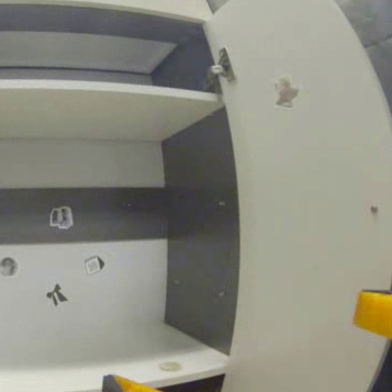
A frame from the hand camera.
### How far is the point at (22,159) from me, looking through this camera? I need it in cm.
Approx. 69 centimetres

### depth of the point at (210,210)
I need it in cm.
Approx. 68 centimetres

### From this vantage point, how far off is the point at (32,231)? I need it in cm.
Approx. 68 centimetres

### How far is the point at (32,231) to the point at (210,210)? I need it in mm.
Approx. 378 millimetres

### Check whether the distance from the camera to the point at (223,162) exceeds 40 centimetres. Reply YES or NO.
YES

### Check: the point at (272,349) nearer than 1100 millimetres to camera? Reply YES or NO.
YES

